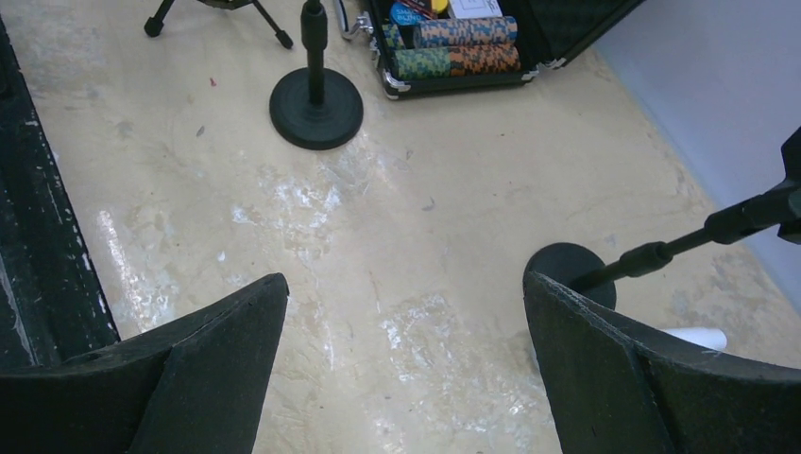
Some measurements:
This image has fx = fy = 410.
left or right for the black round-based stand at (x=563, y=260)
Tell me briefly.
For alignment with the black round-based stand at (x=563, y=260), the direction of travel is right.
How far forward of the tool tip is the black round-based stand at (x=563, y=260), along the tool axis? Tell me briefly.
The approach-axis offset between the TCP and the black round-based stand at (x=563, y=260) is 22 centimetres.
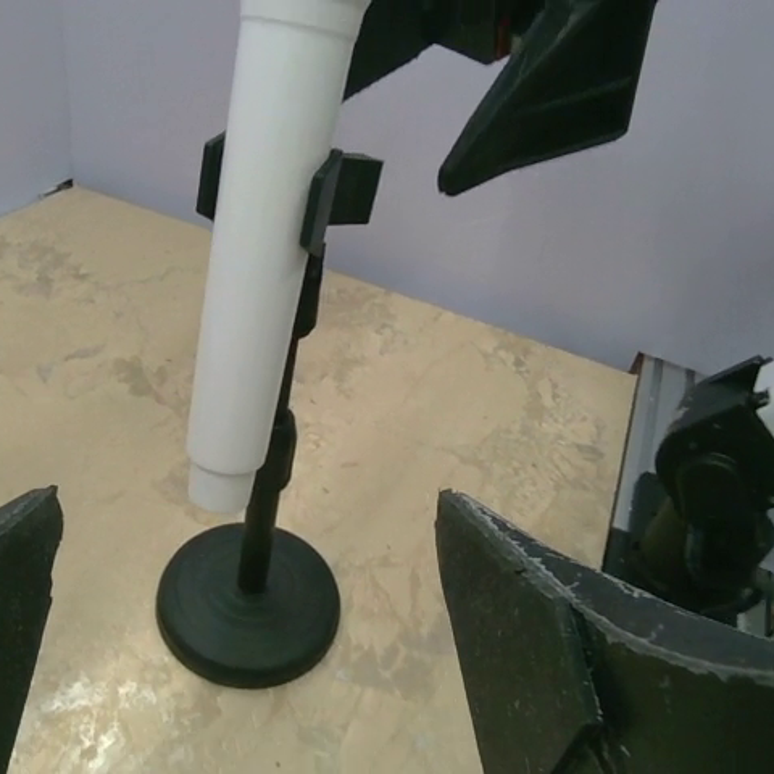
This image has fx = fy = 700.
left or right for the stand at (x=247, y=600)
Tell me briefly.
For alignment with the stand at (x=247, y=600), the direction of travel is left.
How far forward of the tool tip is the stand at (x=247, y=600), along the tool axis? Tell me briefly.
The approach-axis offset between the TCP and the stand at (x=247, y=600) is 10 centimetres.
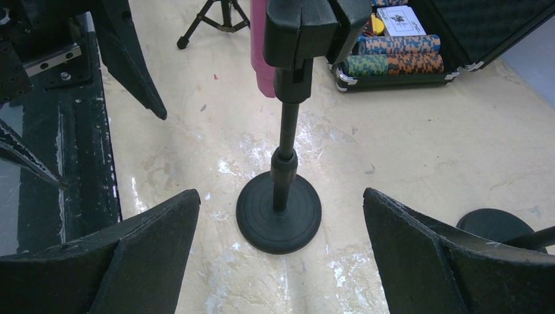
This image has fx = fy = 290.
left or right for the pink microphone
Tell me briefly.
For alignment with the pink microphone, the direction of travel is left.
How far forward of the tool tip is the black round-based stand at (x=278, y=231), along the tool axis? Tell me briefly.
The approach-axis offset between the TCP and the black round-based stand at (x=278, y=231) is 9 centimetres.
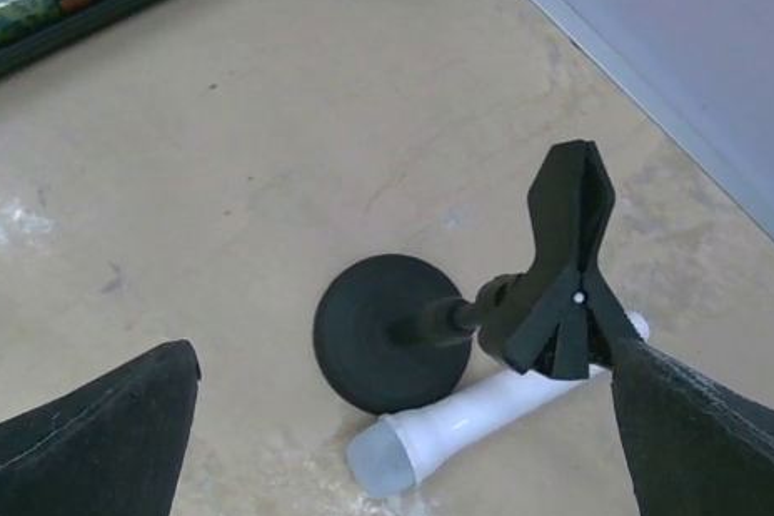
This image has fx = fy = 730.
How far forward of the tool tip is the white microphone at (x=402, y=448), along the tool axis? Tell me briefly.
The approach-axis offset between the TCP and the white microphone at (x=402, y=448) is 14 centimetres.
